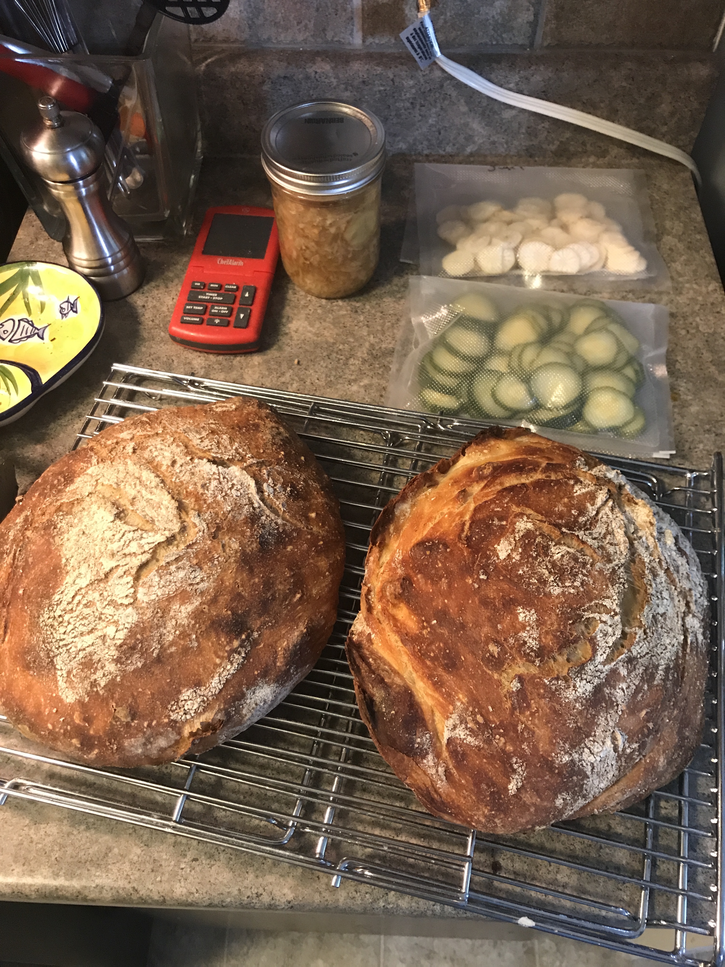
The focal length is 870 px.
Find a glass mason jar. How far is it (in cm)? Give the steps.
Pixel: (326, 193)
Opposite edges: (320, 103), (334, 298)
Size in the image = sqrt((334 - 320)^2 + (298 - 103)^2) = 196 px
Actual size ≈ 14.8 cm
Depth = focal length * actual size / size in the image = 870 * 14.8 / 196 = 65.7 cm
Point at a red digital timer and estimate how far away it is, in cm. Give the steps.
Pixel: (228, 282)
Opposite edges: (207, 352), (249, 209)
Size in the image = sqrt((249 - 207)^2 + (352 - 209)^2) = 149 px
Actual size ≈ 12.2 cm
Depth = focal length * actual size / size in the image = 870 * 12.2 / 149 = 71.2 cm
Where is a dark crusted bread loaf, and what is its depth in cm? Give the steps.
Pixel: (530, 637)
Opposite edges: (495, 428), (556, 820)
Size in the image = sqrt((556 - 495)^2 + (820 - 428)^2) = 397 px
Actual size ≈ 22.6 cm
Depth = focal length * actual size / size in the image = 870 * 22.6 / 397 = 49.5 cm
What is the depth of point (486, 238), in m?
0.725
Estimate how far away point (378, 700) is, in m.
0.511
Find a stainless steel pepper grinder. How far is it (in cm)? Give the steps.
Pixel: (83, 199)
Opposite edges: (43, 97), (122, 296)
Size in the image = sqrt((122 - 43)^2 + (296 - 97)^2) = 214 px
Actual size ≈ 16.2 cm
Depth = focal length * actual size / size in the image = 870 * 16.2 / 214 = 65.9 cm
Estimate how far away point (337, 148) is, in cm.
65.1
